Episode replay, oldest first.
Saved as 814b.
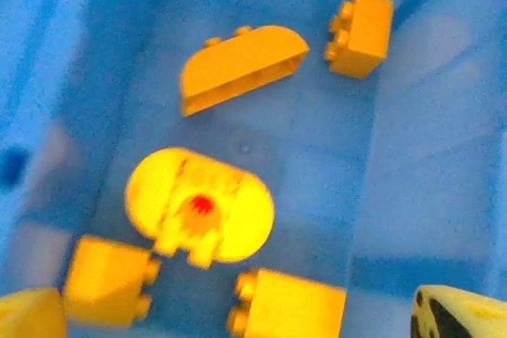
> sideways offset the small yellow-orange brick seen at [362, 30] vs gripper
63 mm right
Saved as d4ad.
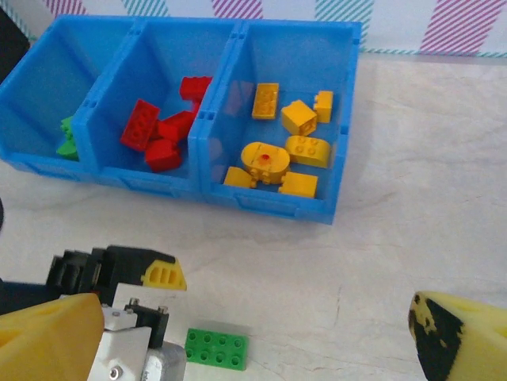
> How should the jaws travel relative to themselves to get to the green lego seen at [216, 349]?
36 mm left, then 210 mm down, then 143 mm forward
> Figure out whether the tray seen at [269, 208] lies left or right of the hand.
right
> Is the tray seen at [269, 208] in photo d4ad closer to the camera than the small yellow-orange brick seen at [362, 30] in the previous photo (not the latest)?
no
